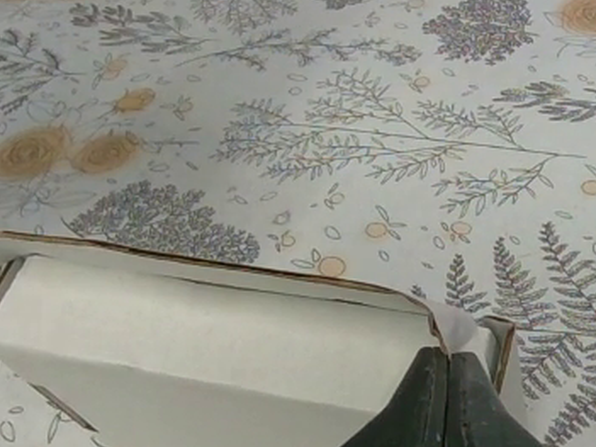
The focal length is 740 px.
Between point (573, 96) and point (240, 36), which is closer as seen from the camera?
point (573, 96)

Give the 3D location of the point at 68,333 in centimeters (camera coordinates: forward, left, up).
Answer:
(18.9, 5.4, -2.7)

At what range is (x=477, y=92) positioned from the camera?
340 mm

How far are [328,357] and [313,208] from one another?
6.06 inches

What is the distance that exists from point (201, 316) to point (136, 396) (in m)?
0.03

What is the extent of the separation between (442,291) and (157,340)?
11.9 centimetres

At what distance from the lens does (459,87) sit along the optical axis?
1.135ft

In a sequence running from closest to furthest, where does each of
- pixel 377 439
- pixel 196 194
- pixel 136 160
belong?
pixel 377 439
pixel 196 194
pixel 136 160

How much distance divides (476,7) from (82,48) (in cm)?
22.0

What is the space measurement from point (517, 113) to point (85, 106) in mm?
218

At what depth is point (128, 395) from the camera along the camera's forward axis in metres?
0.20

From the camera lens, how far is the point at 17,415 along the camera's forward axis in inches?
10.89

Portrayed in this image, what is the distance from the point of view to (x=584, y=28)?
356mm

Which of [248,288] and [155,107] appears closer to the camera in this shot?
[248,288]

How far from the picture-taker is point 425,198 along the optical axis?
0.30 meters

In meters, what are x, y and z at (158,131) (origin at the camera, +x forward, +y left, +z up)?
(0.375, 0.064, 0.043)

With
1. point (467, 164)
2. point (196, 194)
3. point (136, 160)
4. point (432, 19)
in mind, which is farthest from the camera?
point (432, 19)

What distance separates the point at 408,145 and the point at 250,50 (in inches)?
4.90

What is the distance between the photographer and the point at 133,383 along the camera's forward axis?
0.618 feet

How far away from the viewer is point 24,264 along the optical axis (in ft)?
0.66

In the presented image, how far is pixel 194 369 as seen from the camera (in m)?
0.17

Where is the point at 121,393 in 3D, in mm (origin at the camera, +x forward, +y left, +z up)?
(197, 44, -44)

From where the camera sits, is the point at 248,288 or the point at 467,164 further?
the point at 467,164
